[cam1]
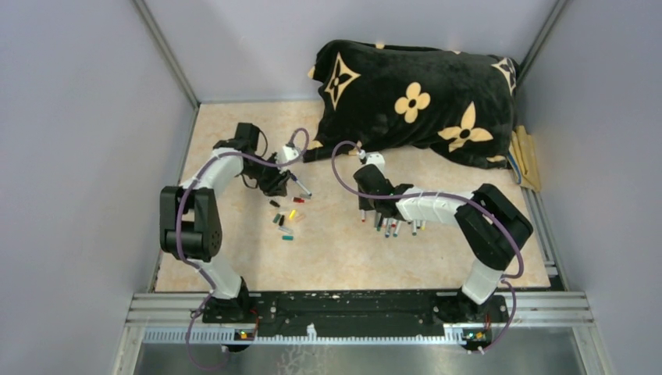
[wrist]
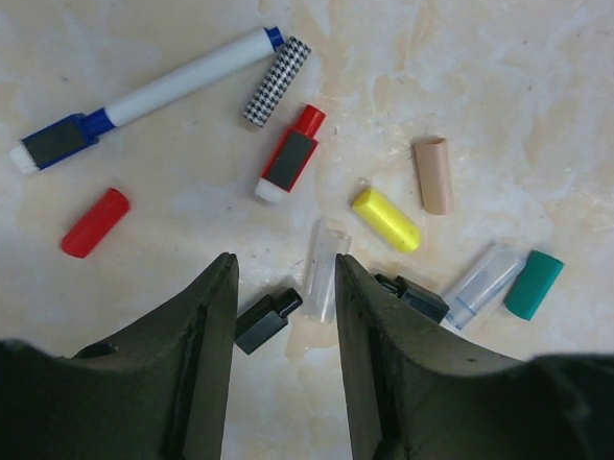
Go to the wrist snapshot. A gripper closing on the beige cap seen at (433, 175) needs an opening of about 1.3 cm.
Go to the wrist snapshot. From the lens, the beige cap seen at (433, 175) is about 18.2 cm away.
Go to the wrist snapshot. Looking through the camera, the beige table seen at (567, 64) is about 18.3 cm away.
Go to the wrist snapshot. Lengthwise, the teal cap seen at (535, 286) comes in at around 3.1 cm.
